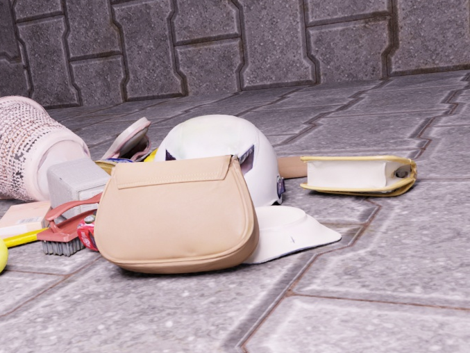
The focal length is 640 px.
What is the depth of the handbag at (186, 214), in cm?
81.4
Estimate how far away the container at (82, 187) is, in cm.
112.3
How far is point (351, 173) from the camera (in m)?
1.03
